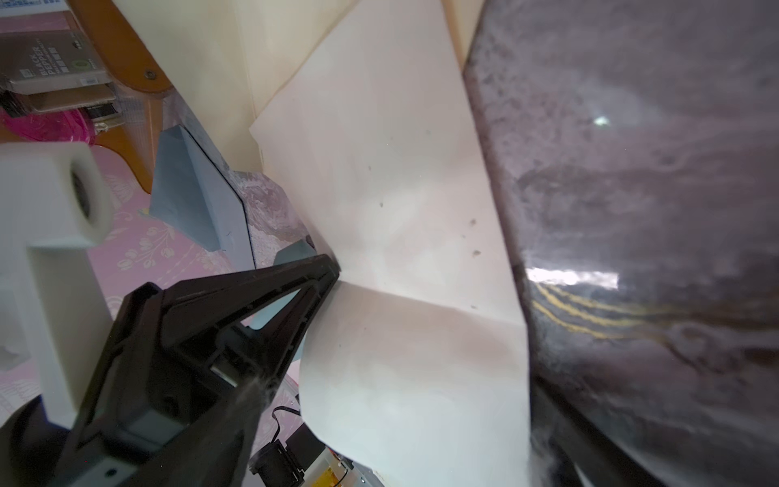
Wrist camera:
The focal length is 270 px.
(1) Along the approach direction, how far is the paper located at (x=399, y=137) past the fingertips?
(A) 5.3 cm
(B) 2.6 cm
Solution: (B) 2.6 cm
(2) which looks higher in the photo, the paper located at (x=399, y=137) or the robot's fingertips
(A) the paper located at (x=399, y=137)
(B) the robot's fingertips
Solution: (A) the paper located at (x=399, y=137)
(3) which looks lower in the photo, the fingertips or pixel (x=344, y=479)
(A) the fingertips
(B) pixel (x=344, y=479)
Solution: (B) pixel (x=344, y=479)
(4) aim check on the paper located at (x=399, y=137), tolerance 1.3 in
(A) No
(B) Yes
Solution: (A) No
